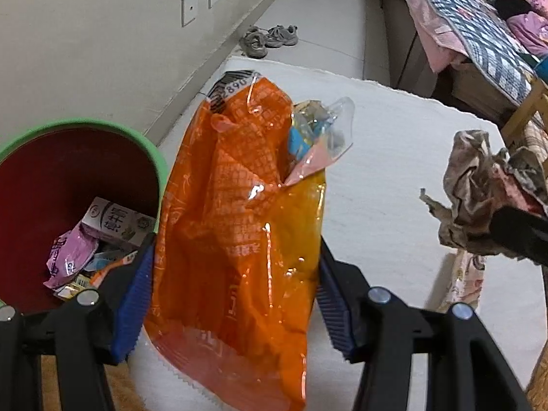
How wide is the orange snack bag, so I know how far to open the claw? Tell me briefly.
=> Around 0.055 m, I'd say.
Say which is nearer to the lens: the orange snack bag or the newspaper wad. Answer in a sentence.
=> The orange snack bag is closer.
